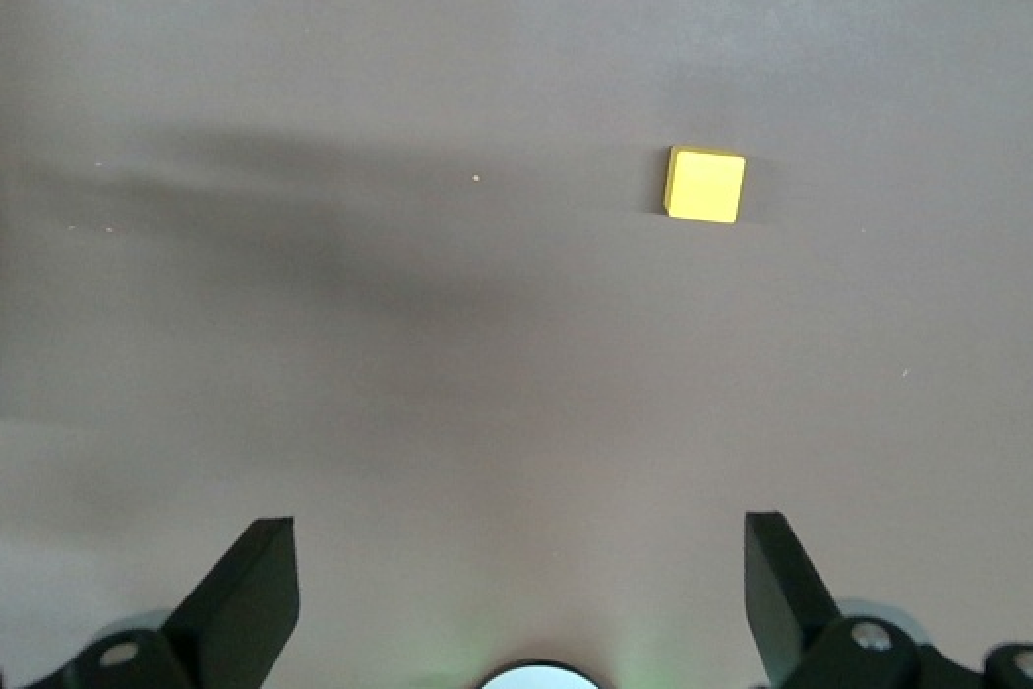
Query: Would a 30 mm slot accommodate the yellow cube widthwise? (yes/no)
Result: No
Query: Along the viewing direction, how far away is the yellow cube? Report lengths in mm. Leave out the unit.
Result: 554
